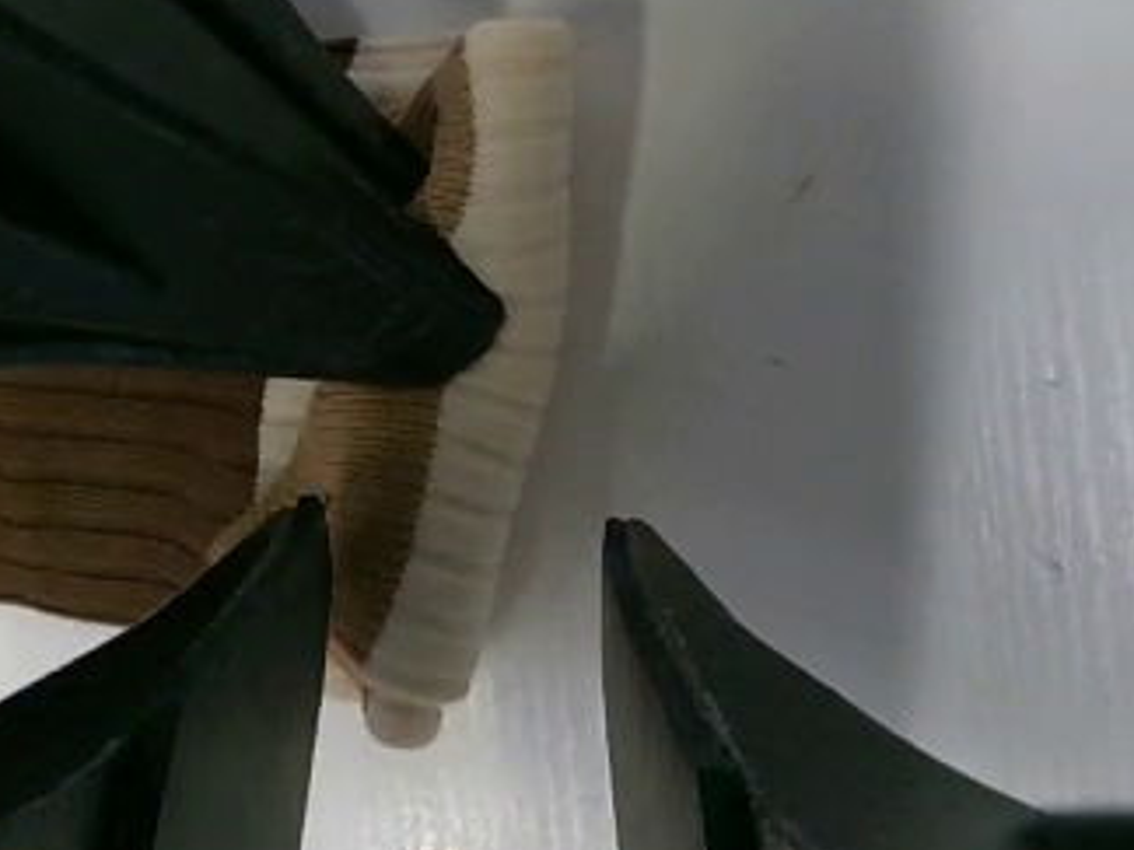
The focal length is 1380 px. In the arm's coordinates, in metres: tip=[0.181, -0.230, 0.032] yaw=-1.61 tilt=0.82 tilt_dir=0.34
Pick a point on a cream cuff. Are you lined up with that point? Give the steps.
Cream cuff: at (498, 288)
Where the gripper would land, going straight down: (502, 520)
Gap right in the image ≈ 0.001 m
Gap up in the image ≈ 0.027 m
Image right, in the arm's axes = (cos(yaw), sin(yaw)) = (cos(-1.61), sin(-1.61)) = (-0.039, -0.999)
Image up, in the arm's axes = (-sin(yaw), cos(yaw)) = (0.999, -0.039)
Move = gap right × image right + gap up × image up = 0.001 × (-0.039, -0.999) + 0.027 × (0.999, -0.039) = (0.027, -0.002) m
New position = tip + move = (0.181, -0.230) + (0.027, -0.002) = (0.208, -0.232) m
Distance to move = √(0.027² + (-0.002)²) = 0.027 m
Lined up (within 0.02 m)? 0.027 ≥ 0.02, so no
